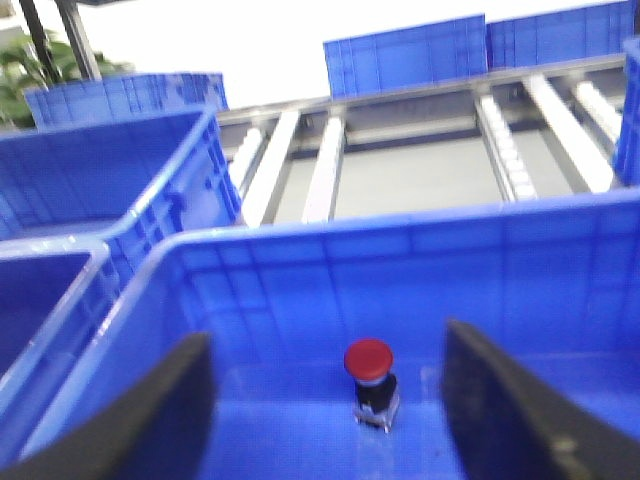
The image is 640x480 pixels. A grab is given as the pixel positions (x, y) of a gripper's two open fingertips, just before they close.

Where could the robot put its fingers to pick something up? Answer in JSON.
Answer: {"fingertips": [[336, 386], [409, 372]]}

